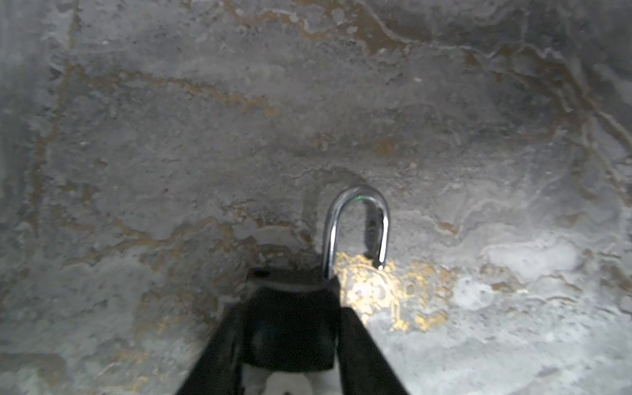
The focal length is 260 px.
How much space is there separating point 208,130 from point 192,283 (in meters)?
0.053

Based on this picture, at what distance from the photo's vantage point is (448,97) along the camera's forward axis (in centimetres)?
10.5

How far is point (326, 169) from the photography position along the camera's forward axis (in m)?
0.100

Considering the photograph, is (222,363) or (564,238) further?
(564,238)

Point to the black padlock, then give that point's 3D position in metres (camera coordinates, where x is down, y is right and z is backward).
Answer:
[289,322], at (0.037, -0.009, -0.087)

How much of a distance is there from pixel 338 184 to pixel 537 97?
3.44 inches

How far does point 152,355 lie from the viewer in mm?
95

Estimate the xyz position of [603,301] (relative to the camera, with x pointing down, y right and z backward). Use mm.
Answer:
(39, 118, -123)

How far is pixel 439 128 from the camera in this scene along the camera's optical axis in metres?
0.106

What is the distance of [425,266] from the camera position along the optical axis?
0.358 ft

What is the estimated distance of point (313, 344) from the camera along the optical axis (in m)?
0.089

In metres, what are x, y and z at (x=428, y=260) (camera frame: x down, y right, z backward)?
(0.022, 0.043, -0.109)

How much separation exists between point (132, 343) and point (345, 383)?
0.076m

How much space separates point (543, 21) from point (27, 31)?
0.636 ft

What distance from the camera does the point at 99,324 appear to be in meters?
0.091

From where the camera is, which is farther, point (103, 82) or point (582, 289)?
point (582, 289)

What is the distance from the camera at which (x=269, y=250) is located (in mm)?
99

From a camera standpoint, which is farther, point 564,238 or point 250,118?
point 564,238
